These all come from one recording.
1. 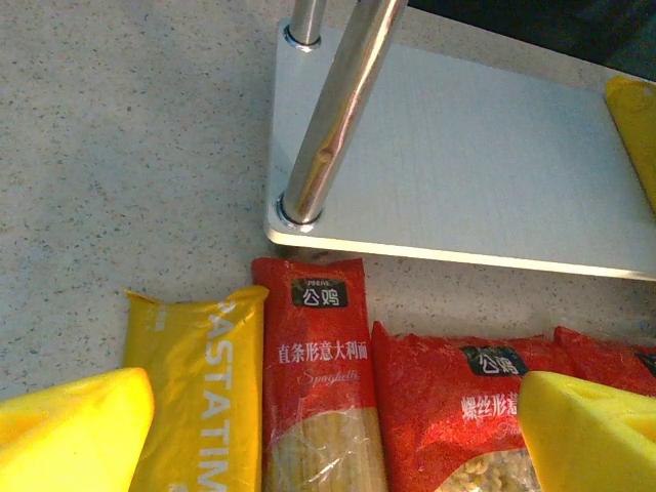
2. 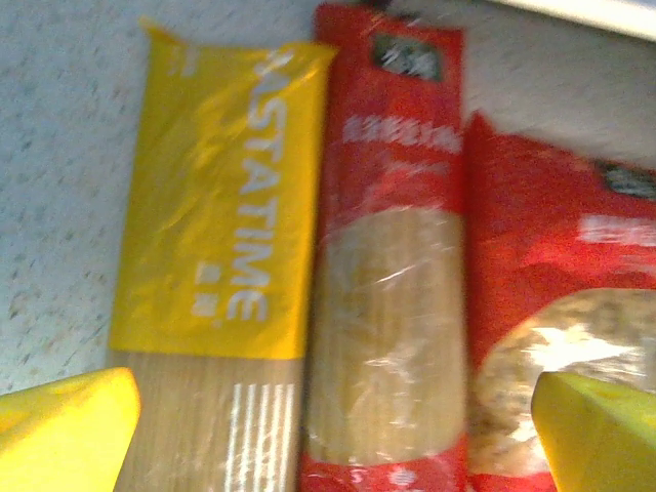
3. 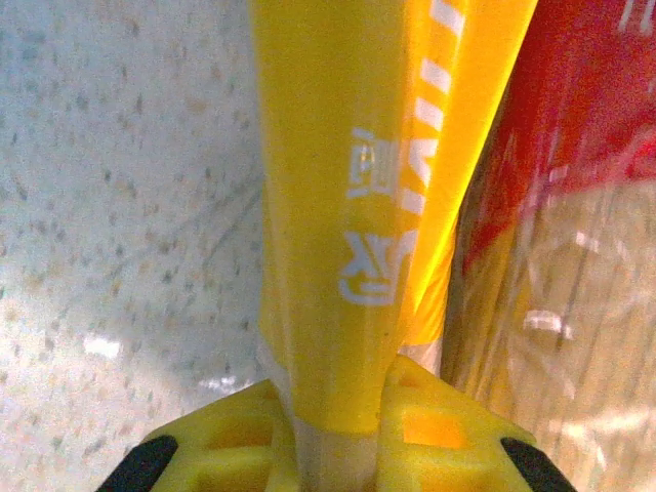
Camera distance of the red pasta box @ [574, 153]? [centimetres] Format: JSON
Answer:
{"answer_cm": 10}
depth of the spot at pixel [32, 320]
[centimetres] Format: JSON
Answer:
{"answer_cm": 11}
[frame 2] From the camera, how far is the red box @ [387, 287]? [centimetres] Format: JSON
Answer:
{"answer_cm": 18}
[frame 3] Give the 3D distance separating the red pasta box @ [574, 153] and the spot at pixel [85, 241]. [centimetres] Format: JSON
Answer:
{"answer_cm": 13}
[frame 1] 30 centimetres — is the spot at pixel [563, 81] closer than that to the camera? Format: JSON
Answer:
{"answer": false}
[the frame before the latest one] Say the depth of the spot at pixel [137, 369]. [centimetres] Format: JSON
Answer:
{"answer_cm": 16}
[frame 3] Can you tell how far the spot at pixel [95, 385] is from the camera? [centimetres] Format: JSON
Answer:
{"answer_cm": 11}
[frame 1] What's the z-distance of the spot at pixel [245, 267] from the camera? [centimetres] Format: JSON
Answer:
{"answer_cm": 30}
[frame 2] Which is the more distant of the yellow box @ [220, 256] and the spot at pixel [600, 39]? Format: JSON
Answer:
{"answer": "spot at pixel [600, 39]"}
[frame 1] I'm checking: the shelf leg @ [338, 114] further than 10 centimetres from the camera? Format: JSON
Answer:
{"answer": true}
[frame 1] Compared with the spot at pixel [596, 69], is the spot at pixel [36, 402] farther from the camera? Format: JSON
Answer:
{"answer": false}
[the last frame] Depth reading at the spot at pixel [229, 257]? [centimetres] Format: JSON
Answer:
{"answer_cm": 11}
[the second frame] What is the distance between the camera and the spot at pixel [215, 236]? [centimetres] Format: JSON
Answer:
{"answer_cm": 17}
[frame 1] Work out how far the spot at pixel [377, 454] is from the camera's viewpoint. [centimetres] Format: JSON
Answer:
{"answer_cm": 24}
